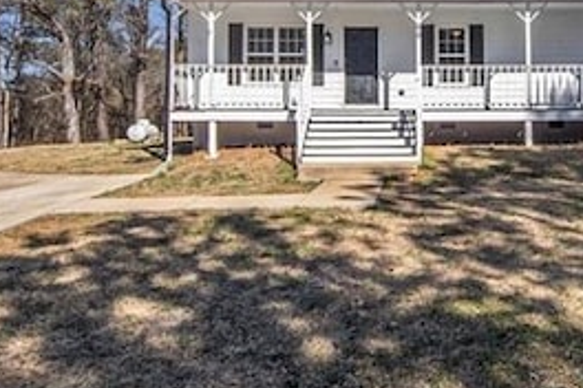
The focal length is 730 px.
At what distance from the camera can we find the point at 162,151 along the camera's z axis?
19.0m

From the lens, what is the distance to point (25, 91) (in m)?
34.5

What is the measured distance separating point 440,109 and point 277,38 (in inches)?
176

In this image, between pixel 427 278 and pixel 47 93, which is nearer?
pixel 427 278

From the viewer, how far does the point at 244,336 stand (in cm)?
485

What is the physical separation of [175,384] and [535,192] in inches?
285

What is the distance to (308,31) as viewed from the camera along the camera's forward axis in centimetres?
1645

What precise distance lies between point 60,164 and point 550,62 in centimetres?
1164

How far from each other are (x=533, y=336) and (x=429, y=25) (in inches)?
544

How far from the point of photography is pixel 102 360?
15.2 ft

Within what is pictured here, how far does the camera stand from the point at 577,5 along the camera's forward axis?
15657mm

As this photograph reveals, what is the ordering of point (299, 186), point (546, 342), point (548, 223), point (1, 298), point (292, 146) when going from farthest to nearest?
point (292, 146) > point (299, 186) > point (548, 223) > point (1, 298) > point (546, 342)

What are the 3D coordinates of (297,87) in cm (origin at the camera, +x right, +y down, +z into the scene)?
(15, -241, 1656)

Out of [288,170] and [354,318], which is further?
[288,170]

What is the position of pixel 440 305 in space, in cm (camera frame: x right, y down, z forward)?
(104, 76, 511)

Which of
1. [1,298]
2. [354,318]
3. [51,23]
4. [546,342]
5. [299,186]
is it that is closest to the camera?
[546,342]

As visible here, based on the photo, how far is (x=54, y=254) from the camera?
7.55 m

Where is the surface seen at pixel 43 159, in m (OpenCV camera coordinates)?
(-5.77, -0.94, 19.21)

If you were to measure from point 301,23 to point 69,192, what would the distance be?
708cm

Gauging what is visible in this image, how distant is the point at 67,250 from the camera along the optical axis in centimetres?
773

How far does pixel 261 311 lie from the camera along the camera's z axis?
532 centimetres

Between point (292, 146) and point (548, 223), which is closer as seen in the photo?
point (548, 223)

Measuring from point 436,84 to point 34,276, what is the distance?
38.5ft
